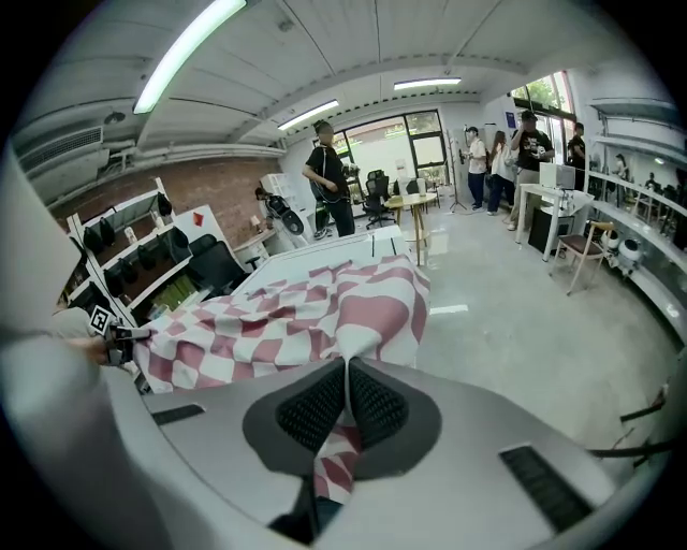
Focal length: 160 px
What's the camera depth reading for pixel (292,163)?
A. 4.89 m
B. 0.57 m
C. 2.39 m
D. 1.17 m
A
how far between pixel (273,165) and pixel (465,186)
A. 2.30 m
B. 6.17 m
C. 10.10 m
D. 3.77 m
B
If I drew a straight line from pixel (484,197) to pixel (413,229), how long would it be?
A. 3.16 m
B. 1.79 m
A
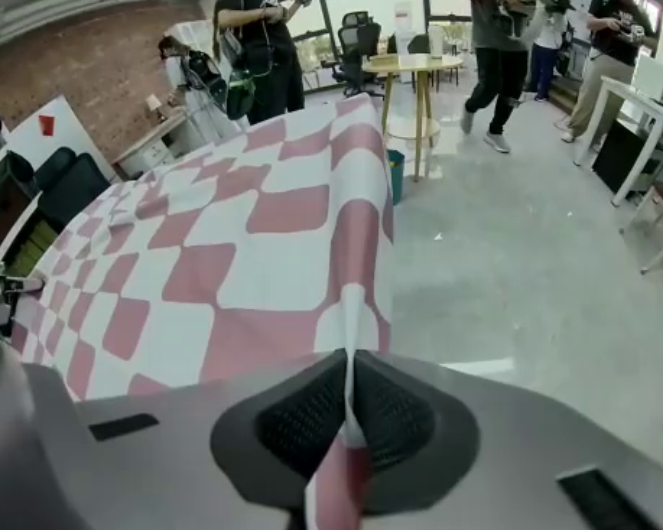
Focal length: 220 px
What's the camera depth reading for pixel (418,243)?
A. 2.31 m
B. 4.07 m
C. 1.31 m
C
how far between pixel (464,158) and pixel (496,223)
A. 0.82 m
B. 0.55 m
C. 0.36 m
A
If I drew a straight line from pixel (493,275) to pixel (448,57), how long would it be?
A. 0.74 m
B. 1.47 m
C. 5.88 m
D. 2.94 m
B
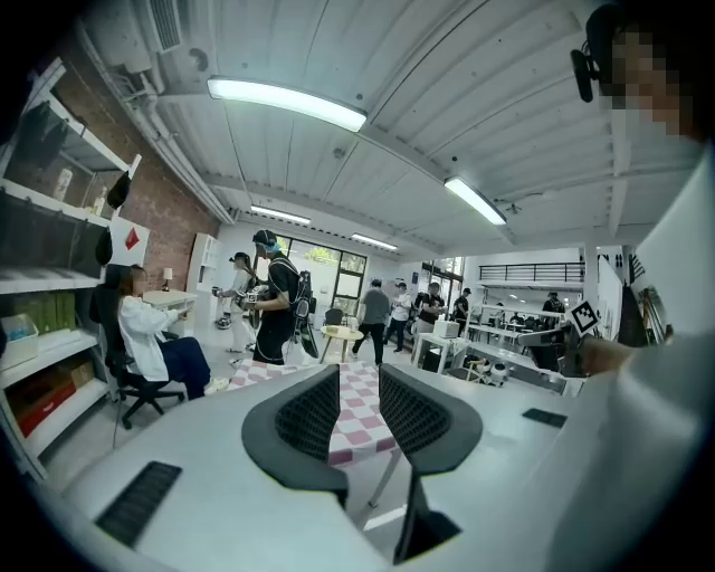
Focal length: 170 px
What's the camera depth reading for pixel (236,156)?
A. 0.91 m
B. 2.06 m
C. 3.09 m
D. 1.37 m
B
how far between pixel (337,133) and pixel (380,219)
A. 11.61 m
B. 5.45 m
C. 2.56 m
C
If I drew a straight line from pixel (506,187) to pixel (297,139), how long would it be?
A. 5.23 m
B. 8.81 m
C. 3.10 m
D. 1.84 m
C
